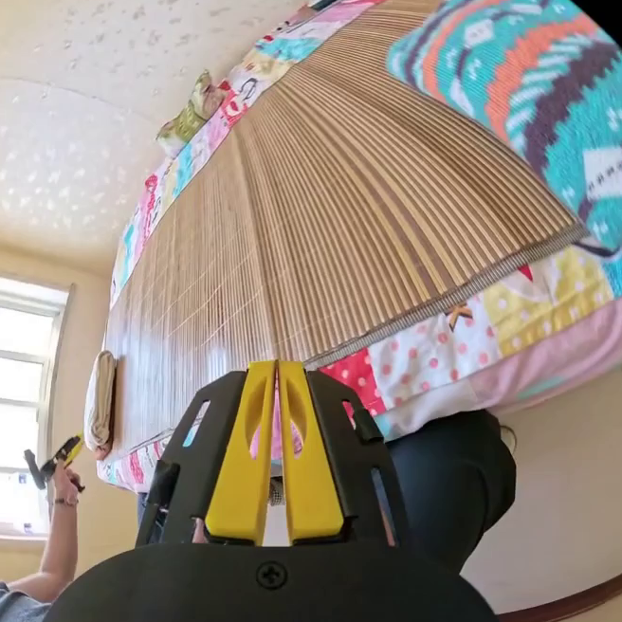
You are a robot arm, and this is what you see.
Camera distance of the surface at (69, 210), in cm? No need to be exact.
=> 131
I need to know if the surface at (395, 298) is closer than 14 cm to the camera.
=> no
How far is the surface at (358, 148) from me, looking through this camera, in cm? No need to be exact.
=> 36
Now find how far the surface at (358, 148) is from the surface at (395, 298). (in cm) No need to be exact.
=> 25
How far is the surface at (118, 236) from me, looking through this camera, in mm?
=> 1662
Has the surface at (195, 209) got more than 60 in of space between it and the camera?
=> no
